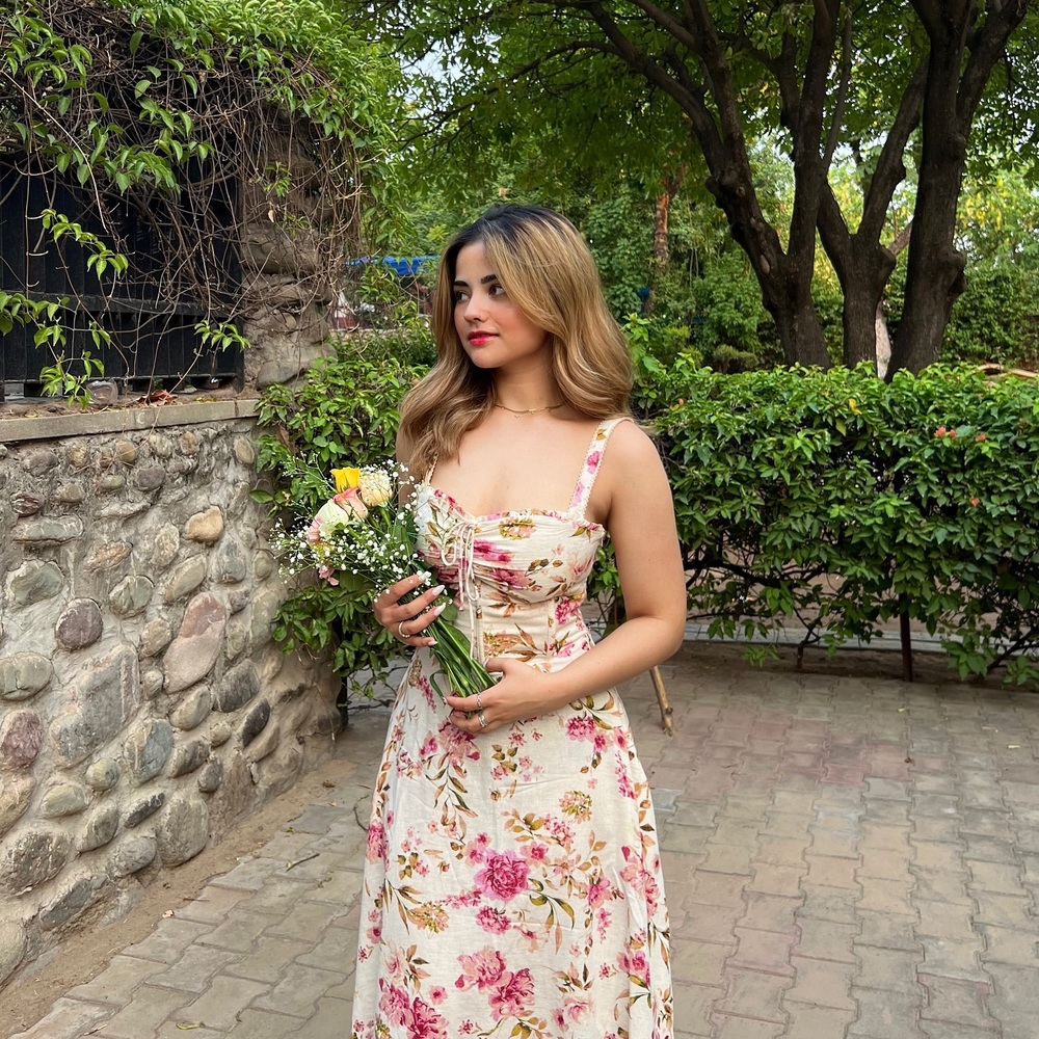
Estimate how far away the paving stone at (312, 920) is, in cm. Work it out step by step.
Opposite edges: (277, 925), (357, 917)
Physical size ≈ 27.4 cm
Apparent size = √((357 - 277)² + (925 - 917)²) = 80 px
Focal length ≈ 1020 px
Depth = focal length × physical size / apparent size = 1020 × 27.4 / 80 = 349.4 cm
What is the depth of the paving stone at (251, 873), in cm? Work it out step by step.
Opposite edges: (210, 884), (283, 865)
Physical size ≈ 27.9 cm
Apparent size = √((283 - 210)² + (884 - 865)²) = 75 px
Depth = focal length × physical size / apparent size = 1020 × 27.9 / 75 = 379.4 cm
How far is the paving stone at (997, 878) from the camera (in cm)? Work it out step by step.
Opposite edges: (969, 884), (1026, 890)
Physical size ≈ 21.2 cm
Apparent size = √((1026 - 969)² + (890 - 884)²) = 57 px
Depth = focal length × physical size / apparent size = 1020 × 21.2 / 57 = 379.4 cm
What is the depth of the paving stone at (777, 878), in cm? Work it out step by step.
Opposite edges: (752, 875), (801, 881)
Physical size ≈ 18.1 cm
Apparent size = √((801 - 752)² + (881 - 875)²) = 49 px
Depth = focal length × physical size / apparent size = 1020 × 18.1 / 49 = 376.8 cm
